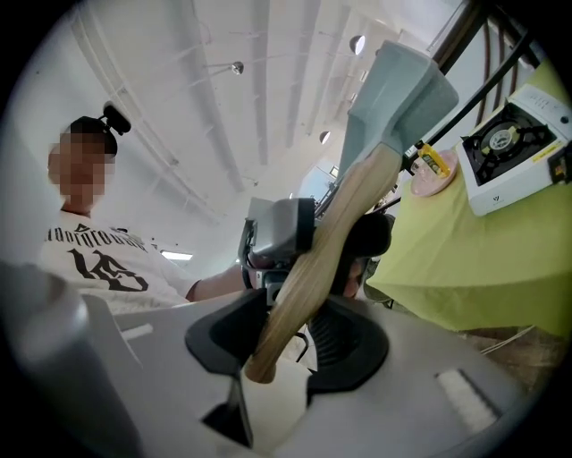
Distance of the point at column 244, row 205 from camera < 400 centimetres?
no

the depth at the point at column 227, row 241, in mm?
Close to 4486 millimetres.

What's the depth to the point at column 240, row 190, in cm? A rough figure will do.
The depth is 474 centimetres.

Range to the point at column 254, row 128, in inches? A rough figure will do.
It's 136 inches away.

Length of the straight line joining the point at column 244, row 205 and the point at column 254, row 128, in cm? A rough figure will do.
Estimated: 259 centimetres.

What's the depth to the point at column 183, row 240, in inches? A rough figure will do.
Around 133 inches.

